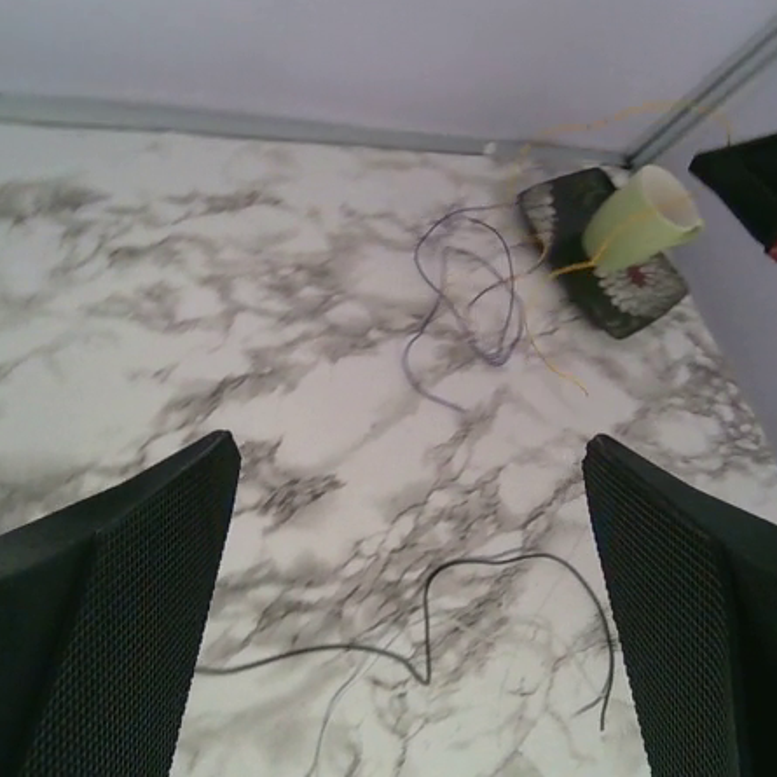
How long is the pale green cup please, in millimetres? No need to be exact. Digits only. 121
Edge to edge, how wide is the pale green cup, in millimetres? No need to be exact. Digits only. 82
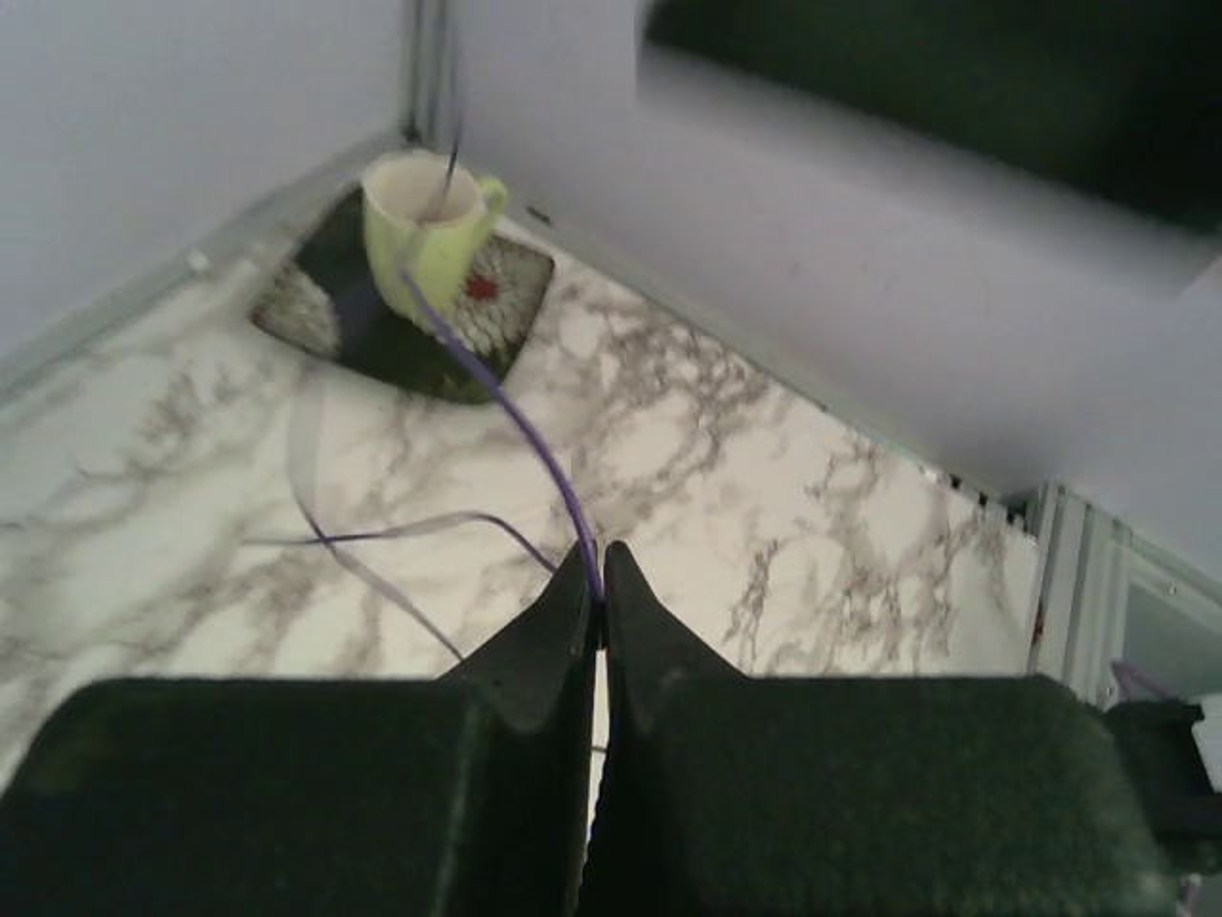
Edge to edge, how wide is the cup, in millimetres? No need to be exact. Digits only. 84
